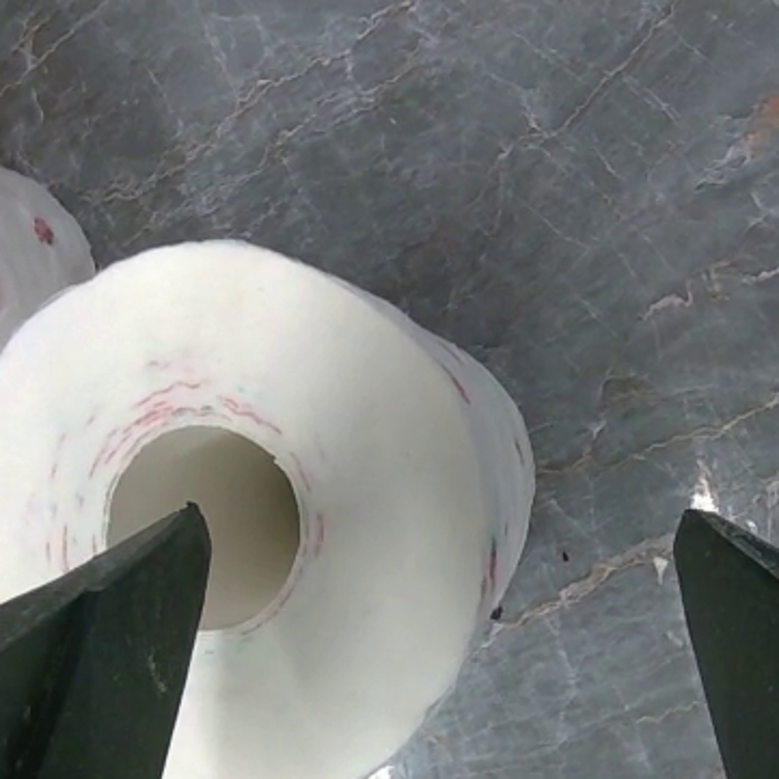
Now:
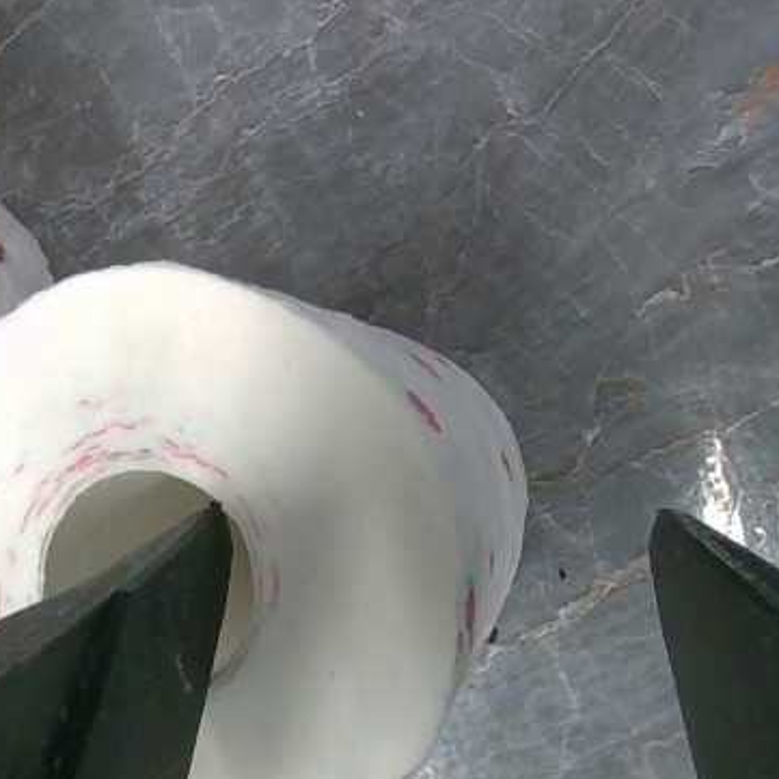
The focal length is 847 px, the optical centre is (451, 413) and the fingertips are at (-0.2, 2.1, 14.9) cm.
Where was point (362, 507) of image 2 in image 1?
[401, 466]
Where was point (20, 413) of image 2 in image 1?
[94, 370]
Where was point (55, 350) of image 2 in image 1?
[129, 315]
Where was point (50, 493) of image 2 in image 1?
[118, 443]
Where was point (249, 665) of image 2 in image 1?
[292, 604]
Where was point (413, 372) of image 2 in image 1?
[444, 353]
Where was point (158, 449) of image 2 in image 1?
[219, 407]
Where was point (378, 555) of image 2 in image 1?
[414, 511]
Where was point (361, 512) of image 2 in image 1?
[401, 470]
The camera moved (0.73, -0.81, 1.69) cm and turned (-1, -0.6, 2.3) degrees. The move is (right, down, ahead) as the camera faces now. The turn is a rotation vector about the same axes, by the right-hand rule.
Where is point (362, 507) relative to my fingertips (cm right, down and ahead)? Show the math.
In image 1: (401, 466)
Lens distortion: small
Without the rotation = (401, 466) rotated by (1, 0.6, -2.3) degrees = (412, 453)
Shift in y = 453 - 507 = -54 px
Pixels from centre = 453 - 413 = 40 px
Depth = (focal length * move down - pixels from centre * move ahead) / shift = (847 * (-0.81) - 40 * 1.69) / (-54) = (-686.07 - 67.6) / (-54) = -753.67 / (-54) = 14.0 cm
Right of the camera = (x - centre x) * depth / focal length = (362 - 451) * 14.0 / 847 = -1.5 cm
Down from the camera = (y - centre y) * depth / focal length = (507 - 413) * 14.0 / 847 = 1.6 cm
From the fingertips = (right, down, depth) - fingertips = (-1.5, 1.6, 14.0) - (-0.2, 2.1, 14.9) = (-1.3, -0.5, -0.9) cm
Would the fingertips close on that exact spot? maybe
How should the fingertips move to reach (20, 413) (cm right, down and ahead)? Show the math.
In image 1: (94, 370)
Lens distortion: small
Without the rotation = (94, 370) rotated by (1, 0.6, -2.3) degrees = (102, 370)
Shift in x = 102 - 20 = 82 px
Pixels from centre = 102 - 451 = -349 px
Depth = (focal length * move right - pixels from centre * move ahead) / shift = (847 * 0.73 - (-349) * 1.69) / 82 = (618.31 - (-589.81)) / 82 = 1208.12 / 82 = 14.7 cm
Right of the camera = (x - centre x) * depth / focal length = (20 - 451) * 14.7 / 847 = -7.5 cm
Down from the camera = (y - centre y) * depth / focal length = (413 - 413) * 14.7 / 847 = 0.0 cm
From the fingertips = (right, down, depth) - fingertips = (-7.5, 0.0, 14.7) - (-0.2, 2.1, 14.9) = (-7.3, -2.1, -0.2) cm
Would the fingertips close on that exact spot? no
